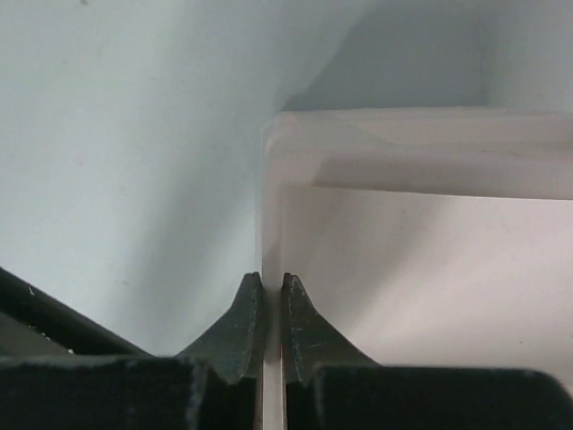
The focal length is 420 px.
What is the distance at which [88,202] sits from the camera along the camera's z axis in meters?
0.37

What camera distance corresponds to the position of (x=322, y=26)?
12.70 inches

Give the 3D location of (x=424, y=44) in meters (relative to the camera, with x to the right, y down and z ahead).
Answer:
(0.105, -0.129, 0.323)

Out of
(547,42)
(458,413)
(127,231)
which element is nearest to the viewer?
(458,413)

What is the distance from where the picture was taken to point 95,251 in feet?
1.25

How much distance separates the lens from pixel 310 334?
0.291 ft

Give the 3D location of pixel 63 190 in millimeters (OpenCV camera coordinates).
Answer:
(-198, -21, 366)

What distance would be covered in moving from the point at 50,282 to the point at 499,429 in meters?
0.44

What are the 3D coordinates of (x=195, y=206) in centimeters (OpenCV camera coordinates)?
(-8.0, -0.7, 36.6)

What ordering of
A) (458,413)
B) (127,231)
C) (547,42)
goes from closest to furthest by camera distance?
(458,413) → (547,42) → (127,231)

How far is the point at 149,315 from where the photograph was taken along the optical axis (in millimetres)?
398

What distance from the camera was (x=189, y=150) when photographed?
0.35 metres

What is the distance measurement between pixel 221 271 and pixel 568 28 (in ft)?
1.10

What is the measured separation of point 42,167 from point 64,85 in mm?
75

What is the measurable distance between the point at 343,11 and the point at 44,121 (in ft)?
0.85

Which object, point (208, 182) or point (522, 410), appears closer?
point (522, 410)

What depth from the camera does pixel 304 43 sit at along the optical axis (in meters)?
0.33

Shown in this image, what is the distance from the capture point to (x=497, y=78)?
0.33 metres

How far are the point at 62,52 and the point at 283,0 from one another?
7.10 inches

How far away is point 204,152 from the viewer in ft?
1.16

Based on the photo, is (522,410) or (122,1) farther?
(122,1)

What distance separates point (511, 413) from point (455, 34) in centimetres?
34.4

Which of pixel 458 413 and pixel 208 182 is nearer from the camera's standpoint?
pixel 458 413
